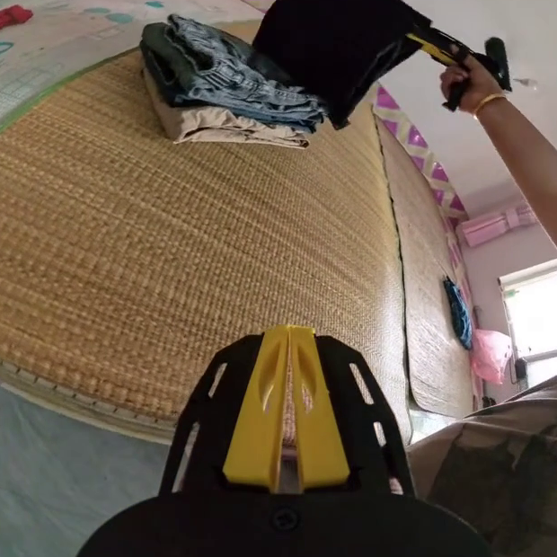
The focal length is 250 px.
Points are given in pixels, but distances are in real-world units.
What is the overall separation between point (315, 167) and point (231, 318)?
1.533 feet

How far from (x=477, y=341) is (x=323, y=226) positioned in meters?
1.369

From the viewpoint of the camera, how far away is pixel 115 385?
7.99 inches

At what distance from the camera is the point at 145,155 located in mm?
329

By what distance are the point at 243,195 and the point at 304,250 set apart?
14.2 cm

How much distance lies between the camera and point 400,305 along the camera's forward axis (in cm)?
65.6

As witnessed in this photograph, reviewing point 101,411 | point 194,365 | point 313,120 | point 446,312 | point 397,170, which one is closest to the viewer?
point 101,411

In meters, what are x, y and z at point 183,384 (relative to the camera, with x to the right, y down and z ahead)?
(-0.105, 0.111, 0.246)

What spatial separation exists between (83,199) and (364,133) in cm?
119.8

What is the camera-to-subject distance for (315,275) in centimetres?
45.4

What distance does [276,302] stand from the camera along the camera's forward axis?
1.229ft

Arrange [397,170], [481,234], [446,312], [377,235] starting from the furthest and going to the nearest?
1. [481,234]
2. [397,170]
3. [446,312]
4. [377,235]

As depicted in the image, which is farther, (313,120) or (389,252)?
(389,252)

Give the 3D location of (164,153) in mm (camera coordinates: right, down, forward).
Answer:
(-174, -198, 352)

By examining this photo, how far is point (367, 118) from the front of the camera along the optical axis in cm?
130.4

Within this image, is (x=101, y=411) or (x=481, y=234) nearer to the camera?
(x=101, y=411)

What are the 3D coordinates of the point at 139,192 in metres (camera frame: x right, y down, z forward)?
(-0.183, -0.119, 0.304)

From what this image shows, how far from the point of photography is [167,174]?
342 mm

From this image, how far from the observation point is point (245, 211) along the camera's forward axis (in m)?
0.408

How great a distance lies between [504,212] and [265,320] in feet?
8.257

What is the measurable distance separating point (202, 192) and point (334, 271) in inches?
11.11

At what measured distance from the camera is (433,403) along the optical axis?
0.642 meters

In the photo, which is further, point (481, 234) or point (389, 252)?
point (481, 234)
